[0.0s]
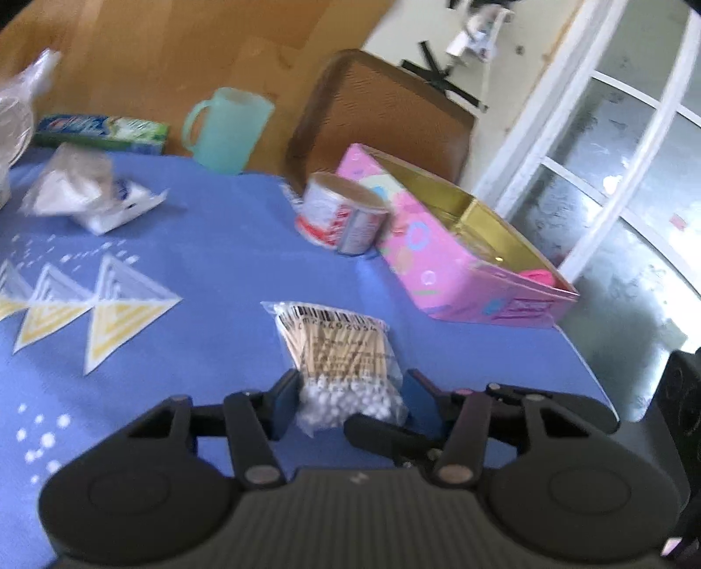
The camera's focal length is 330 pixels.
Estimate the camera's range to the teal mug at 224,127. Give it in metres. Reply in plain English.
The range from the camera to the teal mug at 224,127 is 0.328 m.
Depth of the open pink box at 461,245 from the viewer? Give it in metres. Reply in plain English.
The range from the camera to the open pink box at 461,245 is 0.266 m.
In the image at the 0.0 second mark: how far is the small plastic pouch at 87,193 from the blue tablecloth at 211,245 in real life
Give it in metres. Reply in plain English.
The small plastic pouch at 87,193 lies at a distance from the blue tablecloth at 211,245 of about 0.112 m.
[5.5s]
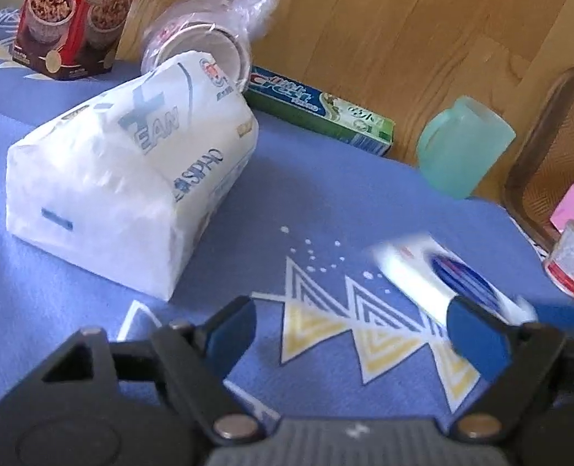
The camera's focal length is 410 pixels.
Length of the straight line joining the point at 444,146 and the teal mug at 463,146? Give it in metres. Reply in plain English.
The distance from the point at 444,146 to the teal mug at 463,146 is 0.021 m.
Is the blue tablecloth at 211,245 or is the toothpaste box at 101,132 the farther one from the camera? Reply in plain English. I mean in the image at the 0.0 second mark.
In terms of distance to the camera, between the blue tablecloth at 211,245 and the toothpaste box at 101,132 the larger belongs to the toothpaste box.
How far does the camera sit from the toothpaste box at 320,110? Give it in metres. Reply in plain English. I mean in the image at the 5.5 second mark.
From where the picture was taken, the toothpaste box at 320,110 is about 0.430 m away.
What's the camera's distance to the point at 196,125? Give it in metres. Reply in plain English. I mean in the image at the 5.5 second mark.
The point at 196,125 lies at roughly 0.198 m from the camera.
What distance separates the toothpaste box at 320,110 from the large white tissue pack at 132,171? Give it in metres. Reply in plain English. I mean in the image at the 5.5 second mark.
From the toothpaste box at 320,110 to the large white tissue pack at 132,171 it is 0.322 m.
